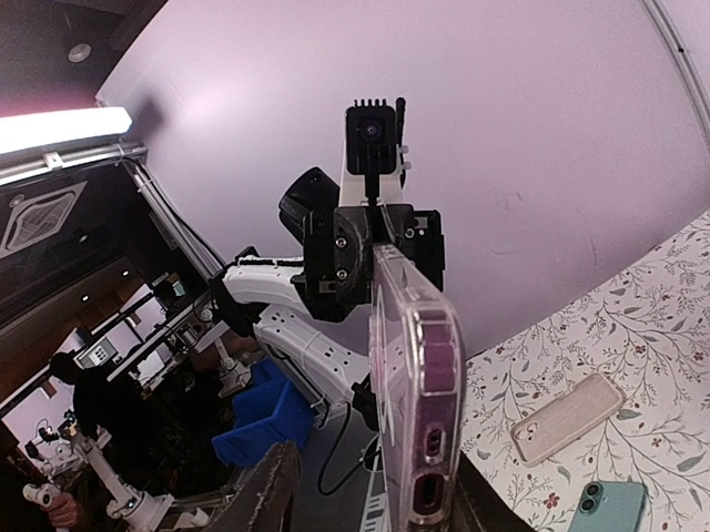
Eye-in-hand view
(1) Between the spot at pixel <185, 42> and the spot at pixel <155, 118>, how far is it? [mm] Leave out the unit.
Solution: 169
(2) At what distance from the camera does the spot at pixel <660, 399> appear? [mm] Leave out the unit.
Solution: 323
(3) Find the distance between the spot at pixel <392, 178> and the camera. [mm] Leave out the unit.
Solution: 271
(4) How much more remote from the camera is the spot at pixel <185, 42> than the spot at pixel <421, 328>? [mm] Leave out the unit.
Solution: 540
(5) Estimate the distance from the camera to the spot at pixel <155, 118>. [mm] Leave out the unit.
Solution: 671
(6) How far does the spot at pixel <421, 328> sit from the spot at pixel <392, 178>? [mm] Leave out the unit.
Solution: 220
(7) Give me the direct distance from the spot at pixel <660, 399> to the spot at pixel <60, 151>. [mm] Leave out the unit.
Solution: 935
